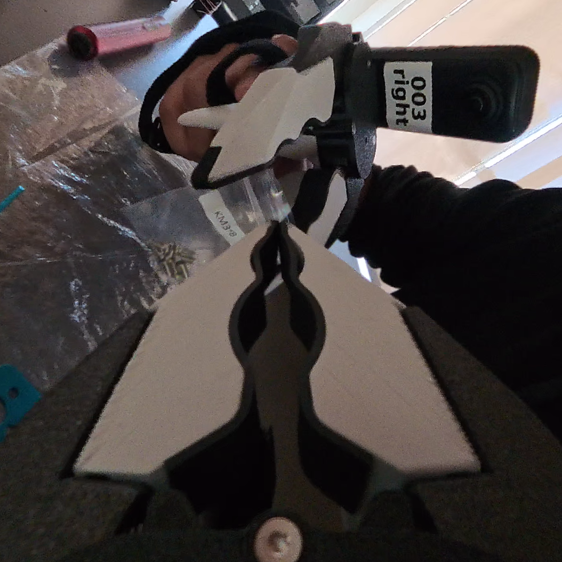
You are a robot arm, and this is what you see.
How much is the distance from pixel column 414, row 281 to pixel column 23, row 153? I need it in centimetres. 36.9
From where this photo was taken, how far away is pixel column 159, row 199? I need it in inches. 10.5
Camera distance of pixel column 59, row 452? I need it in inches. 2.6
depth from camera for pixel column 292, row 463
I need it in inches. 9.7
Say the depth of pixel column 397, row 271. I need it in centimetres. 47.7
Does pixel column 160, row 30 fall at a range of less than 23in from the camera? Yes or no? Yes.
